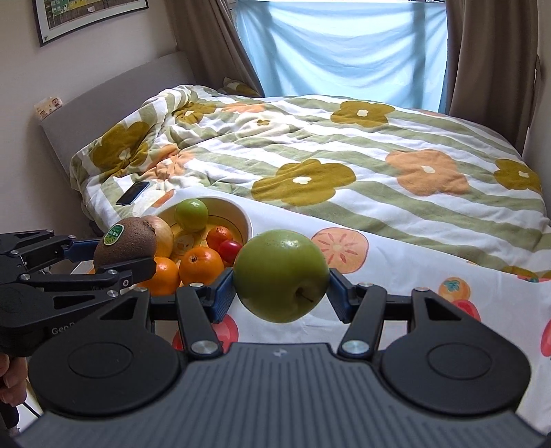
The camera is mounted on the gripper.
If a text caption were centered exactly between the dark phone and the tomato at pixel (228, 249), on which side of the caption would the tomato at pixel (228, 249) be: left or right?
right
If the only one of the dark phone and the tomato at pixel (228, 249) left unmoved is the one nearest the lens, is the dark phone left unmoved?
no
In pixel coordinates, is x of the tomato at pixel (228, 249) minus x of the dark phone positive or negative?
positive
